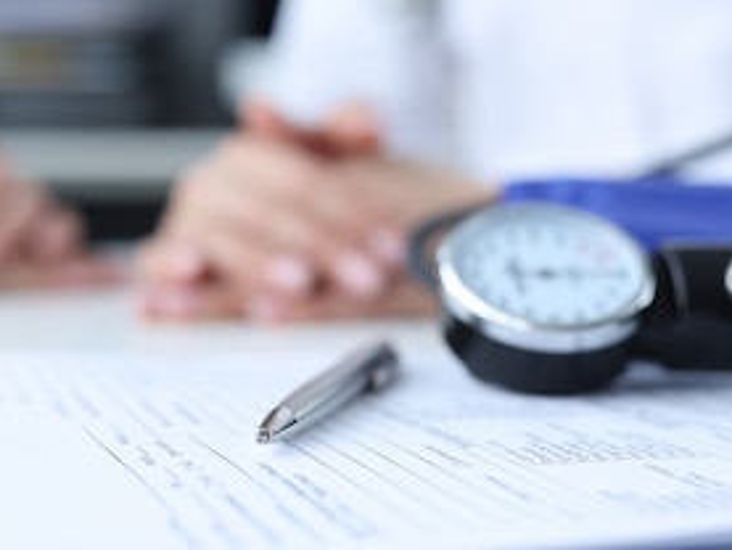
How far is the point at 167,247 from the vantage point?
0.68 metres

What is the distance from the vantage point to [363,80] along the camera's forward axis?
3.70ft

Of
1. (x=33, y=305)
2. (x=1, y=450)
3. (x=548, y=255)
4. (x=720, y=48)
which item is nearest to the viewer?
(x=1, y=450)

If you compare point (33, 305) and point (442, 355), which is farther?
point (33, 305)

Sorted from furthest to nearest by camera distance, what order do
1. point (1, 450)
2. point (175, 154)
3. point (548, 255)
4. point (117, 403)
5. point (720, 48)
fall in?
point (175, 154) → point (720, 48) → point (548, 255) → point (117, 403) → point (1, 450)

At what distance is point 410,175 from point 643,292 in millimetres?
314

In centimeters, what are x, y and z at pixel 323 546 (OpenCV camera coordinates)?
(-1, 4, 22)

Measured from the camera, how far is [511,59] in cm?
104

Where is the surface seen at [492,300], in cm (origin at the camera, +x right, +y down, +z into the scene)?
(3, 1, 40)

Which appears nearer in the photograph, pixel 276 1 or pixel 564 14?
pixel 564 14

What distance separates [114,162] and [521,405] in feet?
6.52

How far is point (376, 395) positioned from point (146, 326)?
0.25 meters

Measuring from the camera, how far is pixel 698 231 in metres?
0.50

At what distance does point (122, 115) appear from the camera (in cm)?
237

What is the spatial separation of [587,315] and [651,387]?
0.04 meters

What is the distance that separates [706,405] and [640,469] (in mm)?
103

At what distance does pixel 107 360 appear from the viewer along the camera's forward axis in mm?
445

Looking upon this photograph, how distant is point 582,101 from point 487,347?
0.62m

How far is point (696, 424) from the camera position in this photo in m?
0.35

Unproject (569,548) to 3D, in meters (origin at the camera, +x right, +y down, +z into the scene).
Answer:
(0.03, 0.04, 0.22)

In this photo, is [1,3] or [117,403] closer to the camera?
[117,403]

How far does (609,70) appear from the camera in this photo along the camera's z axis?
0.97m

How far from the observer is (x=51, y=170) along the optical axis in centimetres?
227
